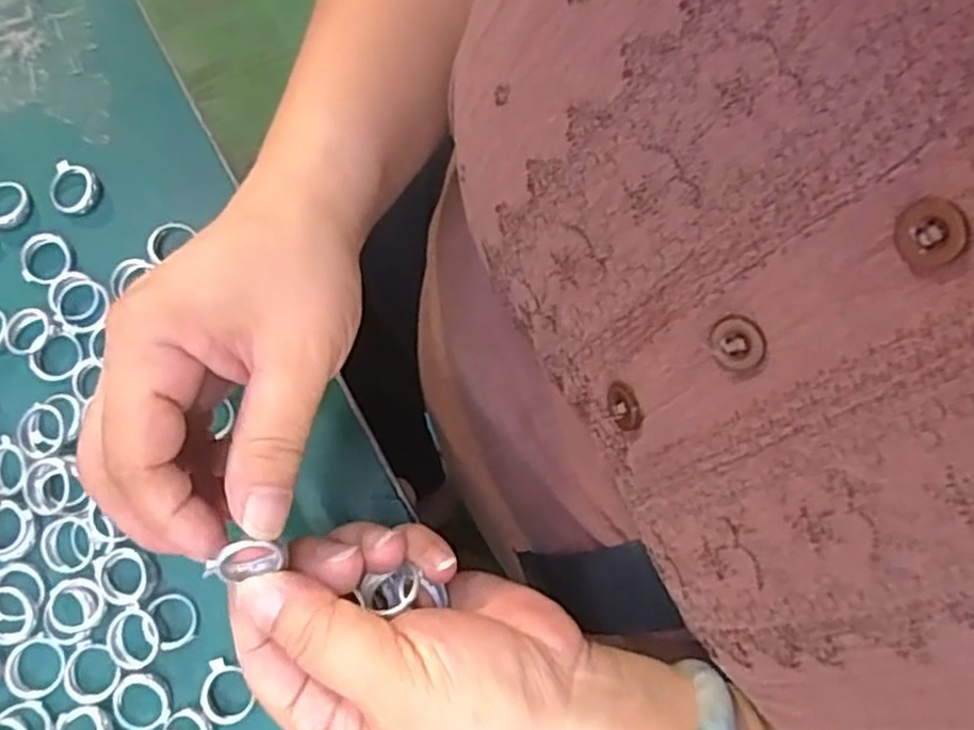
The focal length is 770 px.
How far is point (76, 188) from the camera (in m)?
0.324
